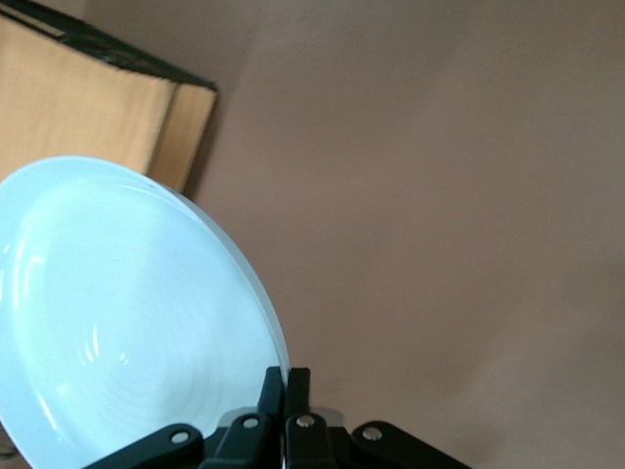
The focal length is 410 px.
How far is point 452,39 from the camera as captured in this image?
0.439 meters

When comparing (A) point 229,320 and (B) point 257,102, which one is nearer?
(A) point 229,320

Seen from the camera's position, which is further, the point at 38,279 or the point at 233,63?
the point at 233,63

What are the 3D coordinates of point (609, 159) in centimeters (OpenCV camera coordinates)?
(35.8, -9.0, 48.1)

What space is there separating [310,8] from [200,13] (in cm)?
11.6

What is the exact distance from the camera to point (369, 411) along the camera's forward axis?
590mm

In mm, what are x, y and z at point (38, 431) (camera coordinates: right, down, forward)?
(-135, 97, 196)

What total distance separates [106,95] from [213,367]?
0.230 m

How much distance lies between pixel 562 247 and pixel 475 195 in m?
0.140

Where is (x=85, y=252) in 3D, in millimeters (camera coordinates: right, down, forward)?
(-100, 8, 176)

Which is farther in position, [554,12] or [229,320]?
[554,12]

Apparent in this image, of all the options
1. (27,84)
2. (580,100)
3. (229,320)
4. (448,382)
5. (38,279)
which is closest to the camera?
(229,320)

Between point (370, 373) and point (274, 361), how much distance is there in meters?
0.447

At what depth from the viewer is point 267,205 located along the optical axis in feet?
1.618

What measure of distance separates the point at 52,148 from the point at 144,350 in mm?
214

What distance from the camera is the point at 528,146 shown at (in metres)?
0.475

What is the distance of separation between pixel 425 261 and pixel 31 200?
438mm

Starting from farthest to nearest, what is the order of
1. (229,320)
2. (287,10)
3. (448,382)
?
(448,382) > (287,10) > (229,320)

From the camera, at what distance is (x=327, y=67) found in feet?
1.463

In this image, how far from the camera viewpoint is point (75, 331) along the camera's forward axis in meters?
0.189

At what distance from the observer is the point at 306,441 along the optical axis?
106mm

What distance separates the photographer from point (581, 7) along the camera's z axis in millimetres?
431

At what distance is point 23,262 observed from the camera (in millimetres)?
186
